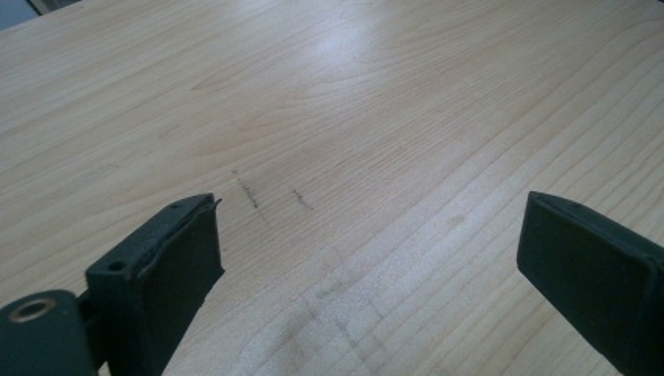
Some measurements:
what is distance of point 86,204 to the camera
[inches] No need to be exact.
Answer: The camera is 7 inches from point 86,204.
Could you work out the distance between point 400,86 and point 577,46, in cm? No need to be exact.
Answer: Approximately 13 centimetres.
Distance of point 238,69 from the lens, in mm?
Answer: I'd estimate 236 millimetres.
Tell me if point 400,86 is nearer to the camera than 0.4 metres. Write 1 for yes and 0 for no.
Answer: 1
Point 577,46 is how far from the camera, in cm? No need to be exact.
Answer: About 23 centimetres.
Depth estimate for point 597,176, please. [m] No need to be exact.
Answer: I'd say 0.17 metres.
